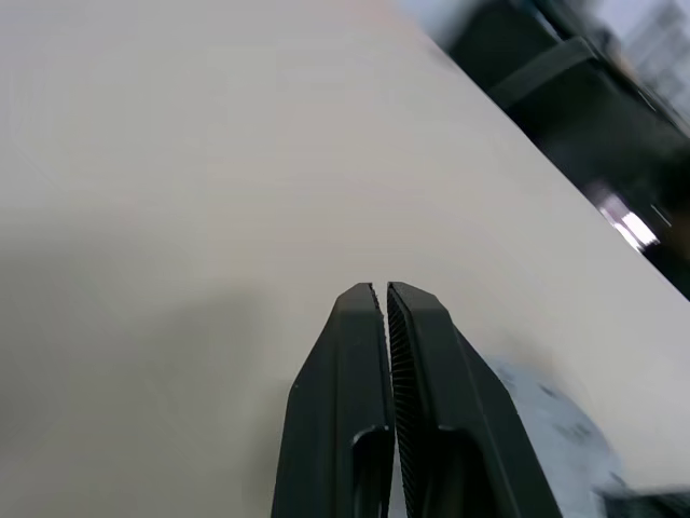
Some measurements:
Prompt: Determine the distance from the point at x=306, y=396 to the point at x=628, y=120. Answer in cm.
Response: 99 cm

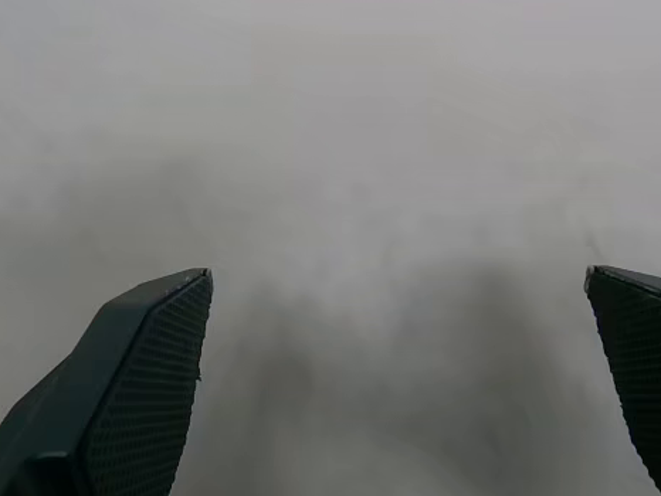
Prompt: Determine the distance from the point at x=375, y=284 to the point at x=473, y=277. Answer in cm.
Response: 2 cm

